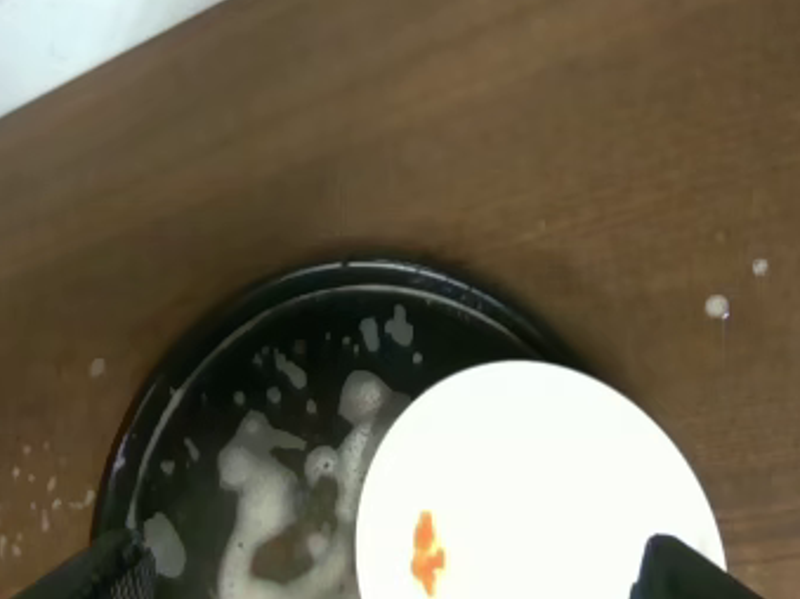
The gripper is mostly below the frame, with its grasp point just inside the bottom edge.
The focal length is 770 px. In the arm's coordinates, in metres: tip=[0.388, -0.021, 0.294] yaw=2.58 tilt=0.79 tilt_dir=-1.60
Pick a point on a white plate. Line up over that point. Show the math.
White plate: pixel (543, 470)
Where the gripper would land: (677, 498)
Gap right in the picture ≈ -0.064 m
Gap up in the picture ≈ 0.012 m
Picture right, in the arm's axes = (cos(yaw), sin(yaw)) = (cos(2.58), sin(2.58)) = (-0.846, 0.533)
Picture up, in the arm's axes = (-sin(yaw), cos(yaw)) = (-0.533, -0.846)
Move = gap right × picture right + gap up × picture up = -0.064 × (-0.846, 0.533) + 0.012 × (-0.533, -0.846) = (0.048, -0.044) m
Target = tip + move = (0.388, -0.021) + (0.048, -0.044) = (0.436, -0.065) m
Length of the move = √(0.048² + (-0.044)²) = 0.065 m
Already lined up (within 0.02 m)? 0.065 ≥ 0.02, so no
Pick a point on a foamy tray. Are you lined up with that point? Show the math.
Foamy tray: pixel (277, 395)
Where the gripper would land: (677, 498)
Gap right in the picture ≈ -0.229 m
Gap up in the picture ≈ 0.056 m
Picture right, in the arm's axes = (cos(yaw), sin(yaw)) = (cos(2.58), sin(2.58)) = (-0.846, 0.533)
Picture up, in the arm's axes = (-sin(yaw), cos(yaw)) = (-0.533, -0.846)
Move = gap right × picture right + gap up × picture up = -0.229 × (-0.846, 0.533) + 0.056 × (-0.533, -0.846) = (0.164, -0.169) m
Target = tip + move = (0.388, -0.021) + (0.164, -0.169) = (0.552, -0.190) m
Length of the move = √(0.164² + (-0.169)²) = 0.235 m
Lined up (within 0.02 m)? 0.235 ≥ 0.02, so no
